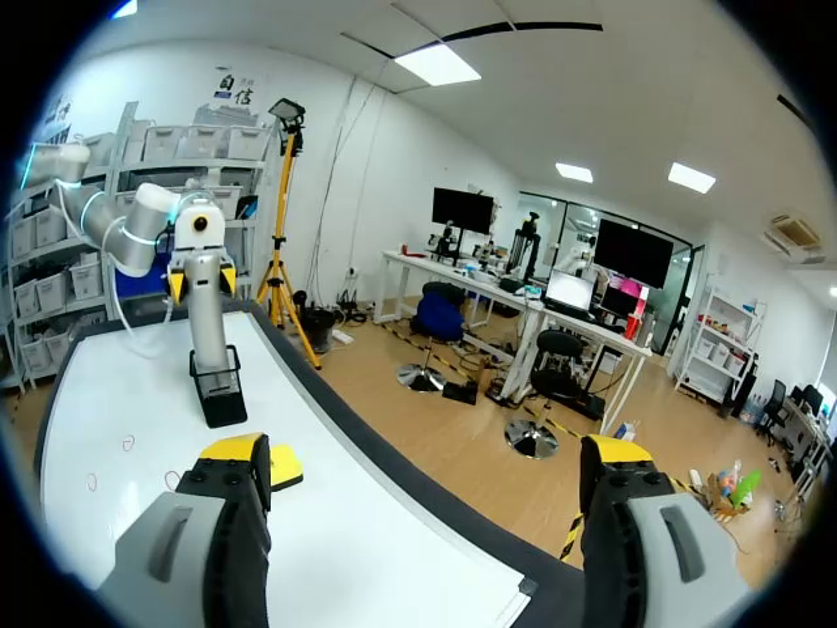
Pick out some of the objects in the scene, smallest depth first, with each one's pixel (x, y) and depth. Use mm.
- white storage bin: [245, 143], 1278 mm
- black monitor: [636, 254], 1518 mm
- black office chair: [531, 438], 1536 mm
- yellow tripod: [275, 281], 1668 mm
- black monitor: [470, 212], 2358 mm

